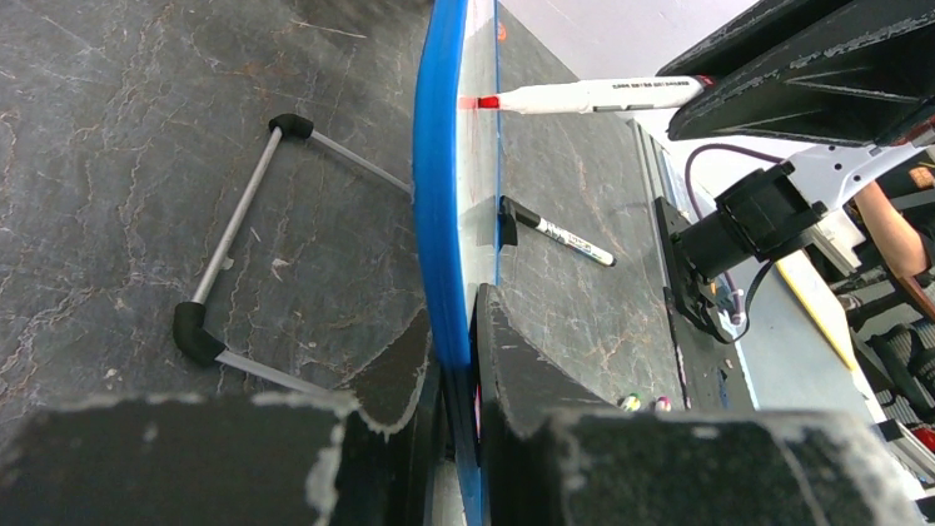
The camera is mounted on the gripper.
- side shift to align with the marker near (646, 93): 5.9 centimetres right
